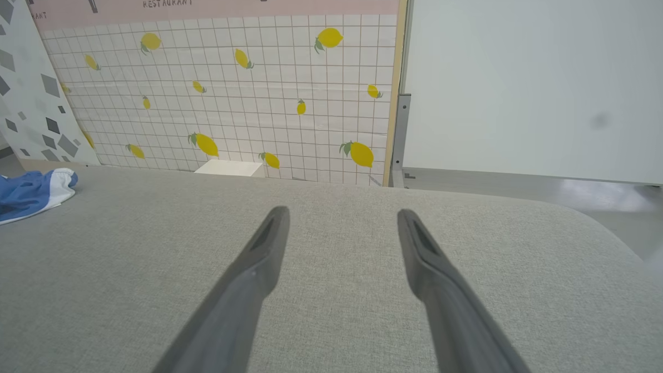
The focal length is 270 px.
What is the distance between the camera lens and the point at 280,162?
3.355 feet

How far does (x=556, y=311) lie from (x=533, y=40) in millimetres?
897

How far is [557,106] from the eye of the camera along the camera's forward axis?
898 mm

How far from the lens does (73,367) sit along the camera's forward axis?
0.700 ft

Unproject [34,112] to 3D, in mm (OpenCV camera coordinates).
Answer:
(-1273, -320, 1130)

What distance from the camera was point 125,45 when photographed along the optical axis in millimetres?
903

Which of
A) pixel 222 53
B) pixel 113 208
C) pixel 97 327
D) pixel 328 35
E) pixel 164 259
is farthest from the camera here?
pixel 222 53

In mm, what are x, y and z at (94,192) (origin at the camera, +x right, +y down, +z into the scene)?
(-395, 9, 452)

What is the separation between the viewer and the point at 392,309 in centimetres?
25.2

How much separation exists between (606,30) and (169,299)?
1.23m

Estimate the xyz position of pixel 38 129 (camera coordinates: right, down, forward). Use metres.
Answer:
(-1.309, -0.257, 1.182)

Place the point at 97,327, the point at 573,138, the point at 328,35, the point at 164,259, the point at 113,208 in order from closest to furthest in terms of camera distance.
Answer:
the point at 97,327
the point at 164,259
the point at 113,208
the point at 328,35
the point at 573,138

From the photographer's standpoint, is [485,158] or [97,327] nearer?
[97,327]

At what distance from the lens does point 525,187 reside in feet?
3.51

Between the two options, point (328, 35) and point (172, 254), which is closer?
point (172, 254)

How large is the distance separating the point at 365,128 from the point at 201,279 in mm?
722

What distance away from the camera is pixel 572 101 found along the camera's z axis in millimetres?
882

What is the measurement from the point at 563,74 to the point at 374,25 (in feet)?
2.06

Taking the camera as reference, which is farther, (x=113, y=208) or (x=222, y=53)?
(x=222, y=53)

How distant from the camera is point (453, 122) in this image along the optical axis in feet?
3.23

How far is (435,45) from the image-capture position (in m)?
0.87

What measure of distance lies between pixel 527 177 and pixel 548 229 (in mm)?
835

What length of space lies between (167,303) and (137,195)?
9.96 inches
